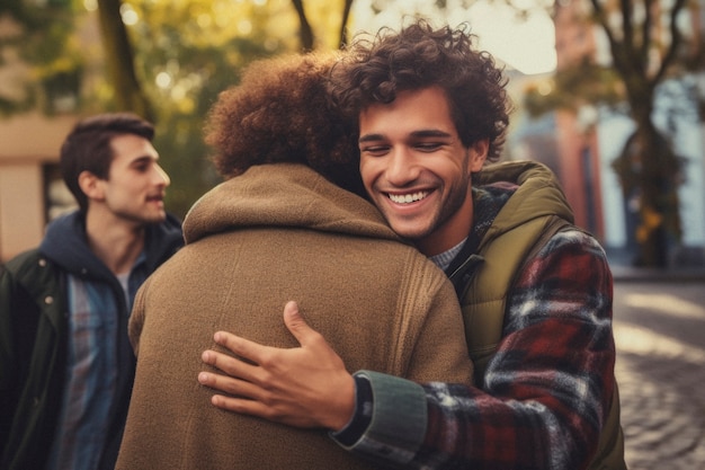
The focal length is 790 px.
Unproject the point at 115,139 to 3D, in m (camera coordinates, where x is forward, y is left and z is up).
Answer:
(4.29, 1.29, 0.52)

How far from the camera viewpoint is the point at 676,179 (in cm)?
1900

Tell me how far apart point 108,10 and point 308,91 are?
728 cm

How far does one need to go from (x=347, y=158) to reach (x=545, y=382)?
887 millimetres

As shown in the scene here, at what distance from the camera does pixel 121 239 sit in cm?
402

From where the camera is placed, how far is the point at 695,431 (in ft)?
20.5

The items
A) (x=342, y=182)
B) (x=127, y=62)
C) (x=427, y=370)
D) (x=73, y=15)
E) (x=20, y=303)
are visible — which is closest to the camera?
(x=427, y=370)

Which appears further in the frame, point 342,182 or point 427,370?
point 342,182

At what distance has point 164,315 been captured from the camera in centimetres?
205

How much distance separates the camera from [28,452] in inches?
125

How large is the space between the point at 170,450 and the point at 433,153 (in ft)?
3.68

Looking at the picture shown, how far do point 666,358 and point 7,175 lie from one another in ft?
68.4

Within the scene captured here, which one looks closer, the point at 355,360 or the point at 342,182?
the point at 355,360

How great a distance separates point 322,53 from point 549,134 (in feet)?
128

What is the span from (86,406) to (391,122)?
196 cm

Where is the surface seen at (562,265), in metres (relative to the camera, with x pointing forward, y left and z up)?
(2.07, -0.55, -0.08)

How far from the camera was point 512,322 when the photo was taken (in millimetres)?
2080

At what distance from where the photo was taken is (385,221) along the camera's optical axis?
2256 millimetres

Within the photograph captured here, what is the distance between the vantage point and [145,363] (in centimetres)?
206

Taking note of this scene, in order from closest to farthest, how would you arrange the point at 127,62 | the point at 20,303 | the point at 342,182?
the point at 342,182 → the point at 20,303 → the point at 127,62

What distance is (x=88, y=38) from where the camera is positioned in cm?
2548

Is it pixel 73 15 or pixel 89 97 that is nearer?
pixel 73 15

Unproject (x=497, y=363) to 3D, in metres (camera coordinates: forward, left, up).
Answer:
(2.00, -0.37, -0.33)
